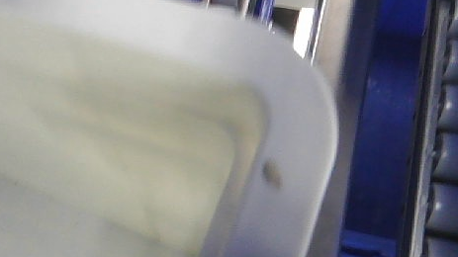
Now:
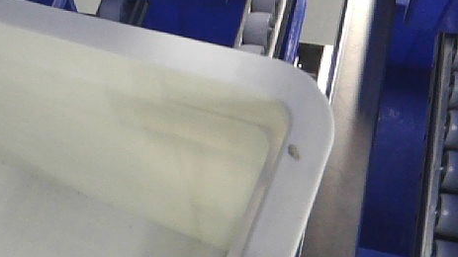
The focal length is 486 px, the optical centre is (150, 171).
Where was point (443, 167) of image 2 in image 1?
[436, 152]
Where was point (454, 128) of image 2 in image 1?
[450, 105]
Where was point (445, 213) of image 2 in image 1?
[438, 205]
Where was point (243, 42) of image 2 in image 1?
[211, 3]
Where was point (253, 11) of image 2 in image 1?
out of view
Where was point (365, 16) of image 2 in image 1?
out of view
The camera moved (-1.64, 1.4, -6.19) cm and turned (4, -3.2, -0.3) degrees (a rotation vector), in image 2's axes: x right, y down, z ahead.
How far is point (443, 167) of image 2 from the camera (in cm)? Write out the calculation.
Match in image 1: (436, 152)
Lens distortion: small
Corrected for the turn = (436, 152) rotated by (-4, 3.2, 0.3) degrees = (474, 188)
Disparity in x = 474 - 443 = 31 px
Pixels from centre = 474 - 150 = 324 px
Depth = (focal length × move right - pixels from centre × move ahead) / disparity = (486 × (-1.64) - 324 × (-6.19)) / 31 = (-797.04 - (-2005.56)) / 31 = 1208.52 / 31 = 39.0 cm
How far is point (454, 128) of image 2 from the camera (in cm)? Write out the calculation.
Match in image 1: (450, 105)
Lens distortion: small
Corrected for the turn = (450, 105) rotated by (-4, 3.2, 0.3) degrees = (487, 139)
Disparity in x = 487 - 454 = 33 px
Pixels from centre = 487 - 150 = 337 px
Depth = (focal length × move right - pixels from centre × move ahead) / disparity = (486 × (-1.64) - 337 × (-6.19)) / 33 = (-797.04 - (-2086.03)) / 33 = 1288.99 / 33 = 39.1 cm
